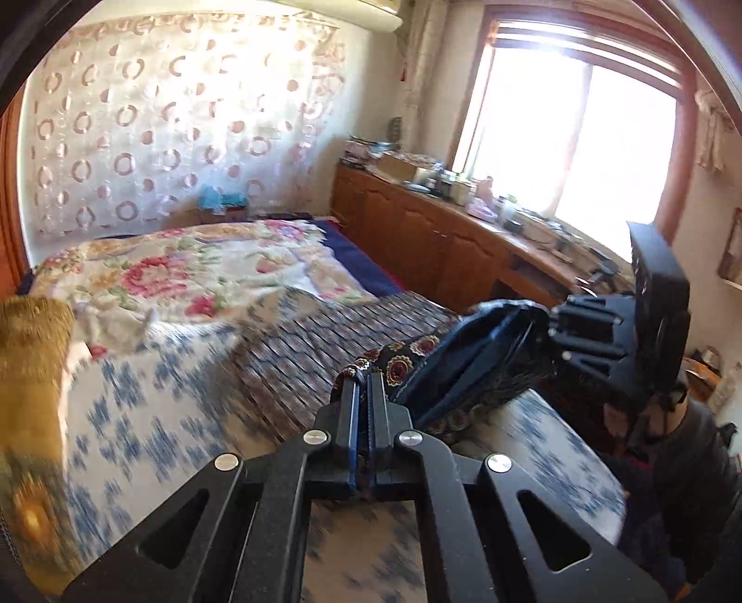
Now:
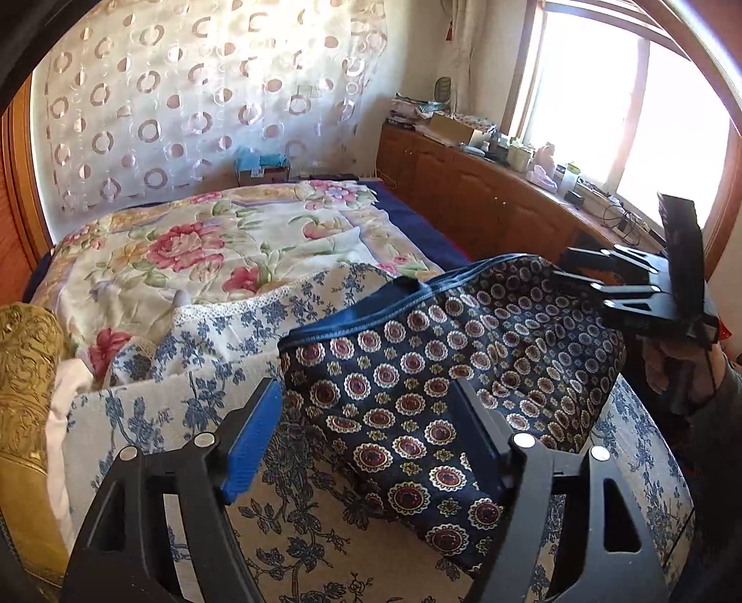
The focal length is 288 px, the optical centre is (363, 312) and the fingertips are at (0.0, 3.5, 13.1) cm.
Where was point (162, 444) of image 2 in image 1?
[140, 390]
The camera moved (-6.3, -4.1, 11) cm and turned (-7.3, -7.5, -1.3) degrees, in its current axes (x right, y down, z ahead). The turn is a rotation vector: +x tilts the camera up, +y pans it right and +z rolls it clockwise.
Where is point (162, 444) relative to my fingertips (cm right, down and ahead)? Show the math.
Same point in image 1: (140, 390)
Lens distortion: too large to triangulate
Depth: about 13.5 cm
Right of the camera: about -12.8 cm
Down from the camera: about 8.4 cm
From the fingertips = (right, down, depth) - fingertips = (-12.8, 8.4, 13.5) - (0.0, 3.5, 13.1) = (-12.8, 4.9, 0.4) cm
If I closed now, would that point be between the fingertips? no
